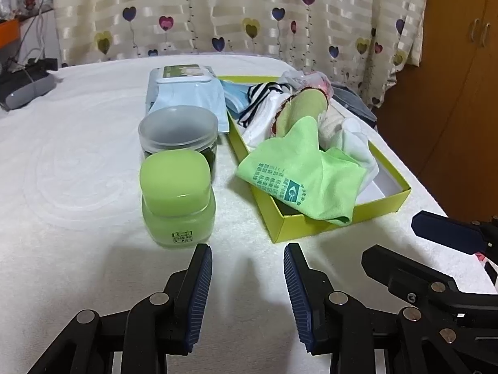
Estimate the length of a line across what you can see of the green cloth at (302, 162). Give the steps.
Real size ≈ 8.9 cm
Endpoints: (264, 140), (357, 194)
Size in the image = √((357 - 264)² + (194 - 140)²) = 108 px
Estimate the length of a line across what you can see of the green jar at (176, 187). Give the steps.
Real size ≈ 7.0 cm
Endpoints: (173, 149), (182, 246)
Size in the image = √((182 - 173)² + (246 - 149)²) = 97 px
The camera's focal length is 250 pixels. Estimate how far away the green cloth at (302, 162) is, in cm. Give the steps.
Distance = focal length · real size / size in the image = 250 · 8.9 / 108 = 20.6 cm
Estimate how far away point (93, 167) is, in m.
0.237
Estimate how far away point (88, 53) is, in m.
0.553
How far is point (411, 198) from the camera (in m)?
0.255
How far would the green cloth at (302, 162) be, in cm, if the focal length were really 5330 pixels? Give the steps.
Distance = focal length · real size / size in the image = 5330 · 8.9 / 108 = 439.2 cm
